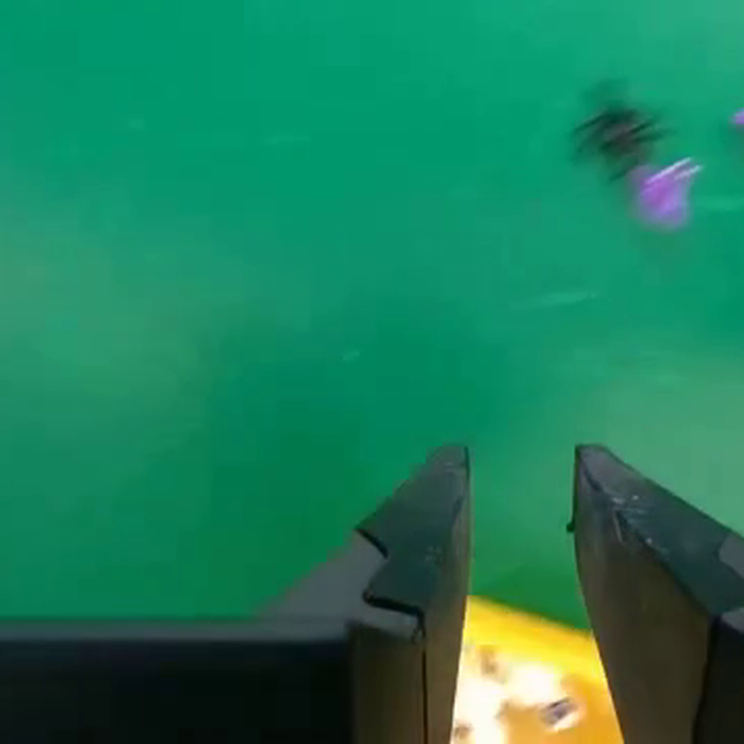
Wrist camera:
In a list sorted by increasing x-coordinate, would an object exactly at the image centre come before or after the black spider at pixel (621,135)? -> before
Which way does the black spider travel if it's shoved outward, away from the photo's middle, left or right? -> right
